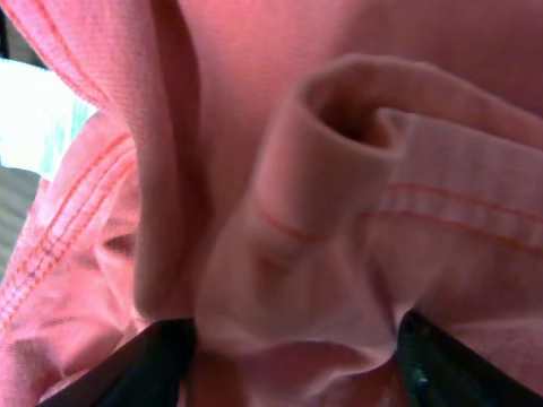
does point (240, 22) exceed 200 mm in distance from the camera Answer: No.
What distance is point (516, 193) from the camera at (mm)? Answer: Its depth is about 77 mm.
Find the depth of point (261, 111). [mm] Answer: Around 89 mm.
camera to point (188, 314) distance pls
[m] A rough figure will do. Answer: 0.09 m from the camera.
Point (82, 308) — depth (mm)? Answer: Somewhere near 110 mm.
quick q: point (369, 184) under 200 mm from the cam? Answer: Yes.
